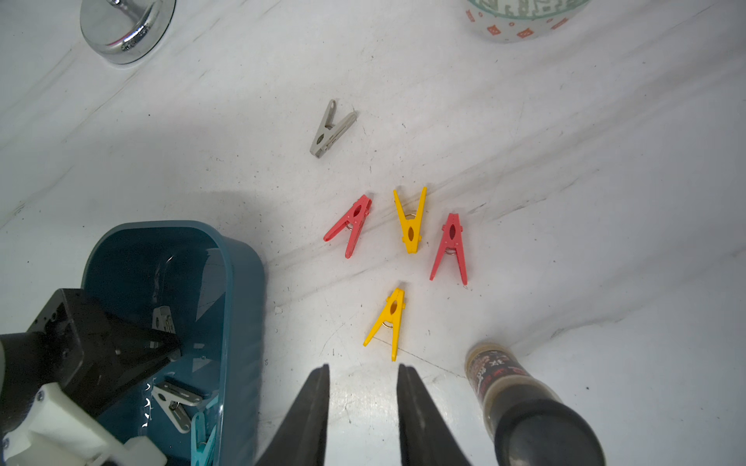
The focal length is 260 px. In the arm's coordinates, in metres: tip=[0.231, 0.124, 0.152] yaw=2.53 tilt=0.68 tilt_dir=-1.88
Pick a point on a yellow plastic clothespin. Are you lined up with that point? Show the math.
Yellow plastic clothespin: at (389, 319)
Going straight down, the gripper lands at: (403, 325)
Gap right in the picture ≈ -0.011 m
Gap up in the picture ≈ 0.007 m
Picture right, in the arm's axes = (cos(yaw), sin(yaw)) = (cos(2.53), sin(2.53)) = (-0.819, 0.574)
Picture up, in the arm's axes = (-sin(yaw), cos(yaw)) = (-0.574, -0.819)
Move = gap right × picture right + gap up × picture up = -0.011 × (-0.819, 0.574) + 0.007 × (-0.574, -0.819) = (0.005, -0.012) m
Goal = tip + move = (0.231, 0.124) + (0.005, -0.012) = (0.236, 0.112) m
Distance to move = √(0.005² + (-0.012)²) = 0.013 m
Lined up (within 0.02 m)? 0.013 < 0.02, so yes
